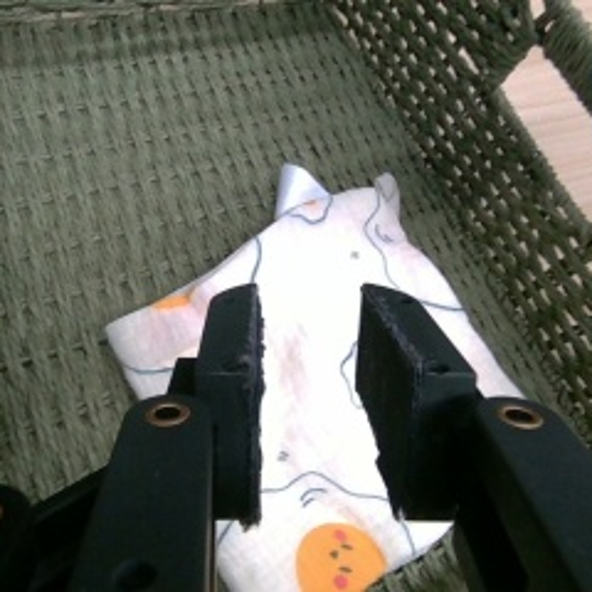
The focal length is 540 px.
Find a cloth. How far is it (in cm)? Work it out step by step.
Location: (326, 541)
Opposite edges: (235, 254), (413, 556)
Apparent size = √((413 − 235)² + (556 − 254)²) = 351 px
Physical size ≈ 14.0 cm
Depth = focal length × physical size ÷ apparent size = 540 × 14.0 ÷ 351 = 21.5 cm
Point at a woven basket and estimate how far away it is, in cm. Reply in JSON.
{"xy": [35, 149], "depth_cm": 26.4}
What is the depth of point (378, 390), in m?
0.095
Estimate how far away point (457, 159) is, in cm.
28.2
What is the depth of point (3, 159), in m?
0.258
